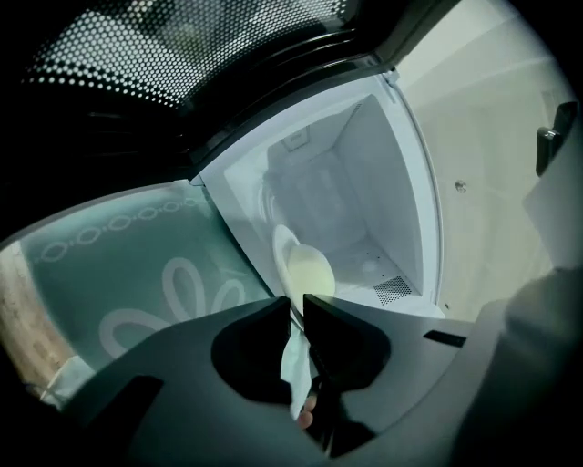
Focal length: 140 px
### Give me the range from the camera to point (309, 129). Answer in a sentence.
Point (309, 129) sits about 8.0in away.

### Point (241, 209) is less than 3in from camera, true?
No

### Point (183, 218) is how far from the camera? Tell me briefly.
Looks like 4.7in.

### Guess how far point (230, 277) is from the lens. Tell me briefly.
Roughly 5.8in.

### Roughly how far is point (183, 218) from point (394, 164) in the actual scene? Tell me briefly.
Looks like 9.4in.

### Estimate the distance between the camera and point (317, 176). Answer in a sentence.
Point (317, 176) sits about 14.3in away.

### Please compute the straight-line distance between point (309, 129) and point (241, 209). Tell me briefly.
Estimated: 7.0in.

### Is point (306, 195) set back farther from the camera than point (394, 164)?
Yes

